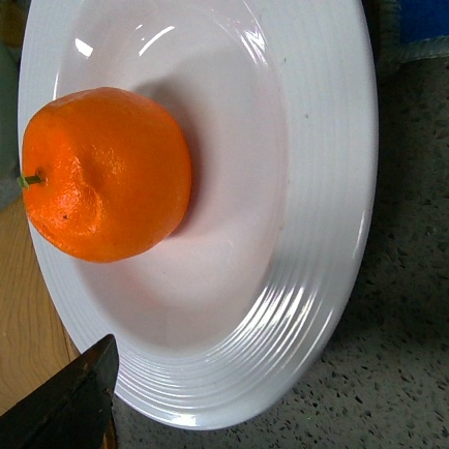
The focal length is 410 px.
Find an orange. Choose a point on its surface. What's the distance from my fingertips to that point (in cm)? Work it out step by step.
Where the fingertips would meet: at (276, 346), depth ≈ 10.0 cm
Orange: at (105, 150), depth ≈ 15.0 cm
Ahead = object depth - fingertip depth = 15.0 - 10.0 = 5.0 cm
Right of the fingertips ≈ -5.9 cm
Down from the fingertips ≈ -6.0 cm
Total distance = sqrt(ahead^2 + right^2 + down^2) = sqrt(5.0^2 + (-5.9)^2 + (-6.0)^2) = 9.8 cm
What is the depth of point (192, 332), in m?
0.175
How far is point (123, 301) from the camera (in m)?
0.210
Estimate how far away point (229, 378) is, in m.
0.149
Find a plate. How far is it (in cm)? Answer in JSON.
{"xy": [219, 316], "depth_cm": 16.8}
